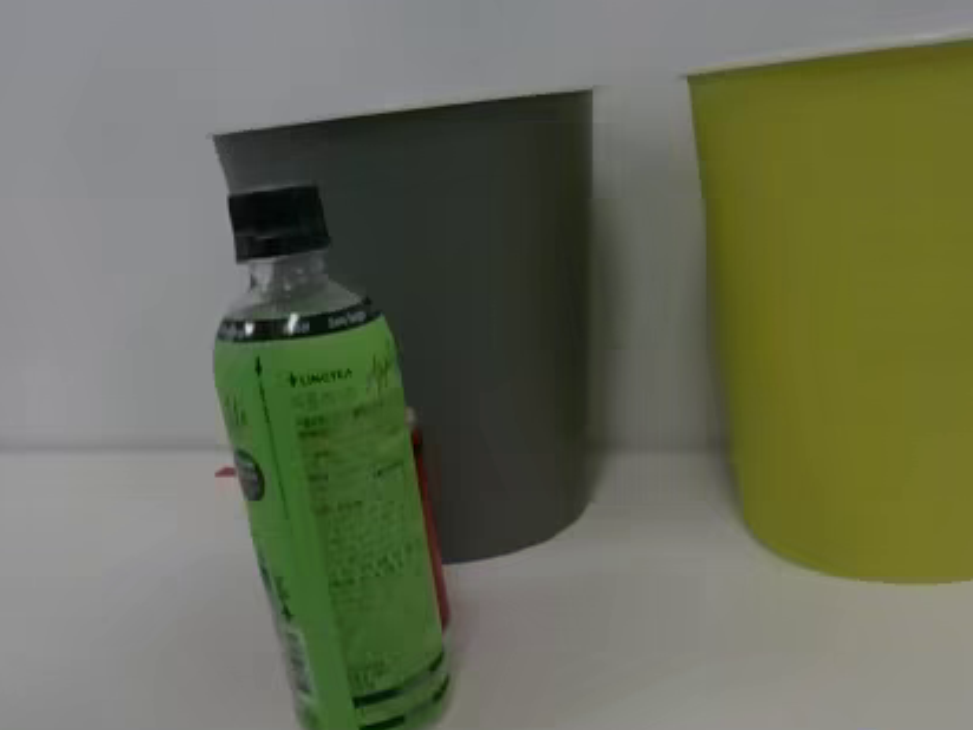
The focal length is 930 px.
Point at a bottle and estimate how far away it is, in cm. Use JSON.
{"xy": [310, 393], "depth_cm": 30.0}
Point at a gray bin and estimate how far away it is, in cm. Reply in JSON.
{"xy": [475, 246], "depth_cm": 43.0}
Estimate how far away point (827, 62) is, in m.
0.343
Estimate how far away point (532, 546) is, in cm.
51.3
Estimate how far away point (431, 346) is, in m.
0.444
